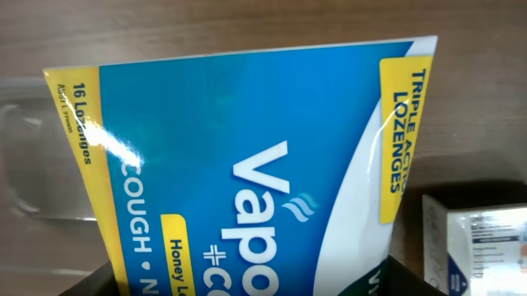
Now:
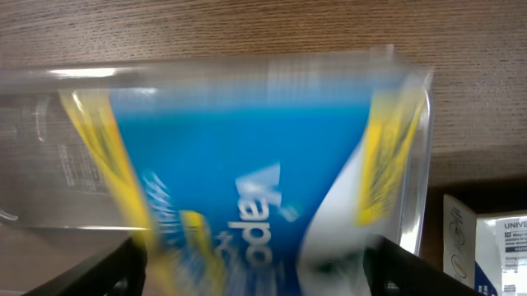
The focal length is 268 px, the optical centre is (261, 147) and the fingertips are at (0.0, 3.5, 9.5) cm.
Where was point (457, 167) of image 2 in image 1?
[433, 170]
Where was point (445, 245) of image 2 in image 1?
[424, 242]
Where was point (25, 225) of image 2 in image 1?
[45, 216]
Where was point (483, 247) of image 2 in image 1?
[454, 239]
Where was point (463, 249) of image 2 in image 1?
[438, 243]
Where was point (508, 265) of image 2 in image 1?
[475, 255]
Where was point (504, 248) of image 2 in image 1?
[471, 240]
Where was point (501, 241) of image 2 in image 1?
[468, 233]
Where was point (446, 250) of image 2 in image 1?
[426, 246]
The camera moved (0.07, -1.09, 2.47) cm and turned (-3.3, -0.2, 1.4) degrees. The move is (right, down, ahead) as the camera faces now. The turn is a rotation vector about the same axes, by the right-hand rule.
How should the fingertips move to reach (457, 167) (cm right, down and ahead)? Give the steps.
Same point in image 1: (433, 170)
Lens distortion: small
With the camera's turn undone = (433, 170) rotated by (3.3, 0.2, -1.4) degrees = (434, 150)
Disparity in x = 434 − 457 = -23 px
Pixels from centre = 434 − 261 = 173 px
Depth = (focal length × move right − pixels from centre × move ahead) ÷ disparity = (268 × 0.07 − 173 × 2.47) ÷ (-23) = (18.76 − 427.31) ÷ (-23) = -408.55 ÷ (-23) = 17.8 cm
Right of the camera ≈ 13.2 cm
Down from the camera ≈ 1.4 cm
Offset = (right, down, depth) − fingertips = (13.2, 1.4, 17.8) − (0.0, 3.5, 9.5) = (13.2, -2.1, 8.3) cm
If I closed now, would that point be between the fingertips? no
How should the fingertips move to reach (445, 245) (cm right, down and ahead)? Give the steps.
Same point in image 1: (424, 242)
Lens distortion: small
With the camera's turn undone = (424, 242) rotated by (3.3, 0.2, -1.4) degrees = (424, 221)
Disparity in y = 221 − 245 = -24 px
Pixels from centre = 221 − 147 = 74 px
Depth = (focal length × move down − pixels from centre × move ahead) ÷ disparity = (268 × (-1.09) − 74 × 2.47) ÷ (-24) = (-292.12 − 182.78) ÷ (-24) = -474.9 ÷ (-24) = 19.8 cm
Right of the camera ≈ 13.8 cm
Down from the camera ≈ 7.4 cm
Offset = (right, down, depth) − fingertips = (13.8, 7.4, 19.8) − (0.0, 3.5, 9.5) = (13.8, 3.9, 10.3) cm
If I closed now, would that point be between the fingertips? no
